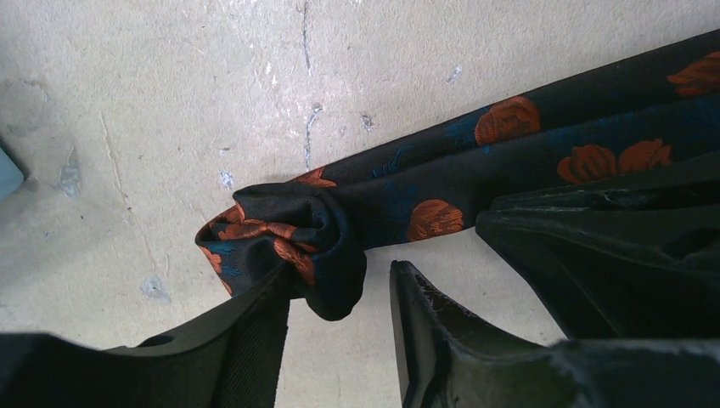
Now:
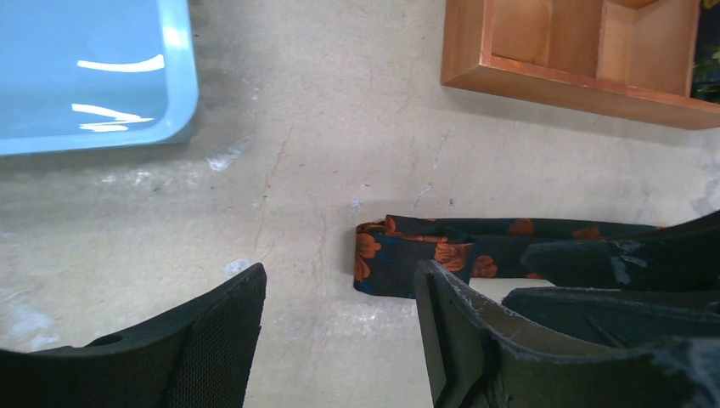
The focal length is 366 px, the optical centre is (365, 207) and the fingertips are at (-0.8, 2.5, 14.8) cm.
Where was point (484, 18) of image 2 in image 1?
out of view
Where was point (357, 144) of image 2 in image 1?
[184, 96]
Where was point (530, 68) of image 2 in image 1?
out of view
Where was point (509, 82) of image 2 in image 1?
out of view
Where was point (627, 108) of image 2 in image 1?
out of view
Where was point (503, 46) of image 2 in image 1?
out of view
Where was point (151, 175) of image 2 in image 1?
[34, 223]
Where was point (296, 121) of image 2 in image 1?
[102, 105]
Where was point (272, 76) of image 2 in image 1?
[43, 60]
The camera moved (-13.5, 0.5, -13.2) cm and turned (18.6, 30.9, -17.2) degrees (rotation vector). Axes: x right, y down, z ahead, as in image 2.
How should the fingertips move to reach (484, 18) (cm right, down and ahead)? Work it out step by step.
Same point in image 1: out of view, so can't triangulate
Depth by eye: about 20.9 cm
Right of the camera = (x - centre x) * depth / focal length = (484 - 365) * 20.9 / 366 = 6.8 cm
Down from the camera = (y - centre y) * depth / focal length = (18 - 207) * 20.9 / 366 = -10.8 cm
From the fingertips = (right, down, depth) - fingertips = (6.8, -10.8, 20.9) - (-0.8, 2.5, 14.8) = (7.6, -13.3, 6.1) cm
Between the fingers? no
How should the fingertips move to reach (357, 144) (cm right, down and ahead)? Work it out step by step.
Same point in image 1: (184, 96)
Lens distortion: small
With the camera's turn undone = (184, 96) rotated by (-18.6, -30.9, 17.2) degrees = (-99, 86)
Disparity in x = -99 - 357 = -456 px
Pixels from centre = -99 - 365 = -464 px
Depth = (focal length * move right - pixels from centre * move ahead) / disparity = (366 * (-13.5) - (-464) * (-13.2)) / (-456) = (-4941 - 6124.8) / (-456) = -11065.8 / (-456) = 24.3 cm
Right of the camera = (x - centre x) * depth / focal length = (357 - 365) * 24.3 / 366 = -0.5 cm
Down from the camera = (y - centre y) * depth / focal length = (144 - 207) * 24.3 / 366 = -4.2 cm
From the fingertips = (right, down, depth) - fingertips = (-0.5, -4.2, 24.3) - (-0.8, 2.5, 14.8) = (0.3, -6.7, 9.5) cm
Between the fingers? no
